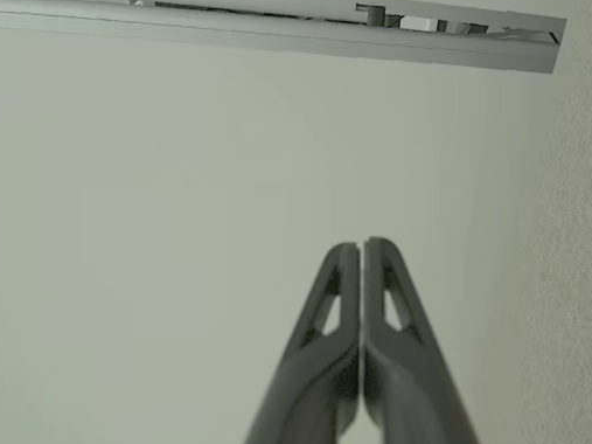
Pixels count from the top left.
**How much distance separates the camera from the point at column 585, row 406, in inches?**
around 10.6 in

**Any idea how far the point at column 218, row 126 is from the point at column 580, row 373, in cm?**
around 51.2 cm

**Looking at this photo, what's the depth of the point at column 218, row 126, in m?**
around 0.693 m

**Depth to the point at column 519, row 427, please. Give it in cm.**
around 36.1 cm

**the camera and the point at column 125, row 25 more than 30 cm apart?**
yes

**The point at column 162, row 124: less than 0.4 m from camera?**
no

